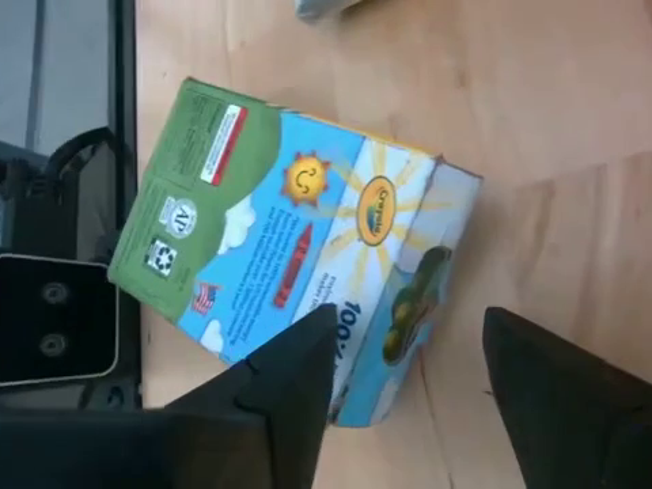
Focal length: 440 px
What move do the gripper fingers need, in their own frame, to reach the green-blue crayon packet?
2.9 cm left; 0.8 cm up; 0.4 cm forward.
